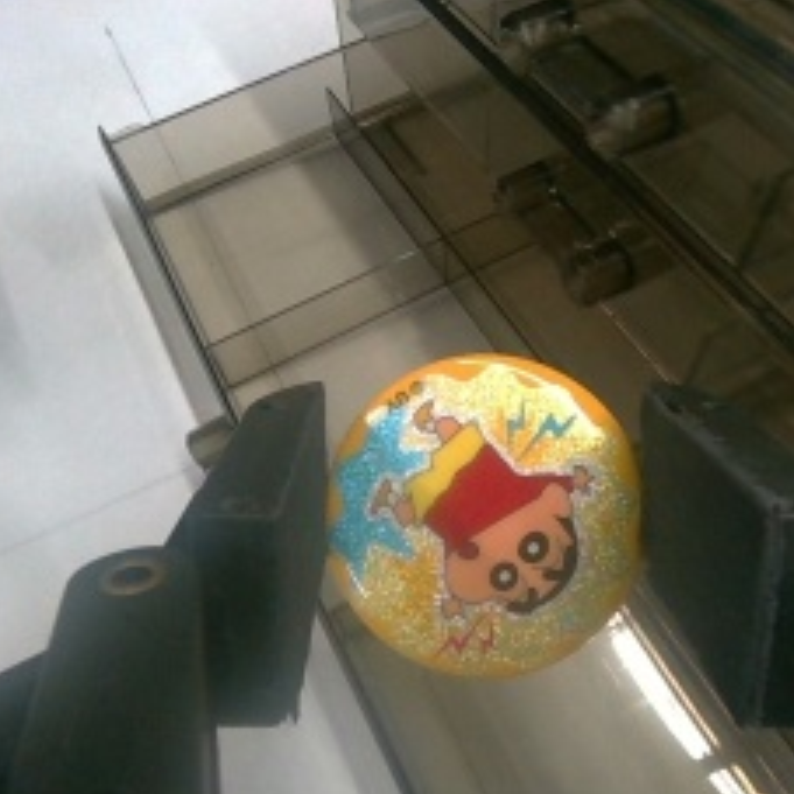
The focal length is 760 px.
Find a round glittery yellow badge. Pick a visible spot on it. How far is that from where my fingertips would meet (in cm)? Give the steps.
Where the fingertips would meet: pixel (478, 446), depth ≈ 11.2 cm
Round glittery yellow badge: pixel (484, 498), depth ≈ 8.6 cm
Forward = object depth - fingertip depth = 8.6 - 11.2 = -2.6 cm
Right of the fingertips ≈ -0.1 cm
Down from the fingertips ≈ 0.4 cm
Total distance = √(forward² + right² + down²) = √((-2.6)² + (-0.1)² + 0.4²) = 2.6 cm
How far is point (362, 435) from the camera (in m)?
0.089
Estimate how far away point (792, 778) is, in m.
0.136
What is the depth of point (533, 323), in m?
0.181
